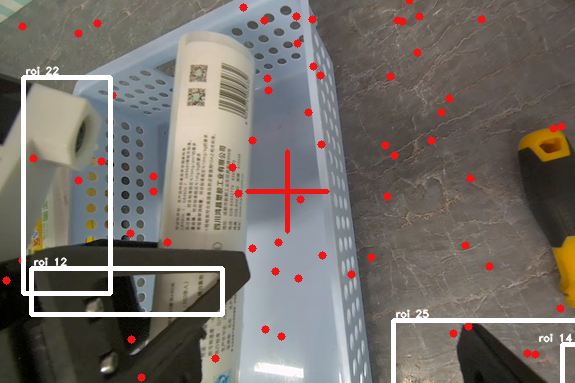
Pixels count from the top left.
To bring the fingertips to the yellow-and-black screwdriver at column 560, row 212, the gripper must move 14.3 centimetres to the right, 0.6 centimetres up and 8.2 centimetres forward.
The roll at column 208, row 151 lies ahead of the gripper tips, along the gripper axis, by 8.4 centimetres.
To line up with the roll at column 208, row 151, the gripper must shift left.
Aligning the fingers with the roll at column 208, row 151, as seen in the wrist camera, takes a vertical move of 4.1 centimetres up.
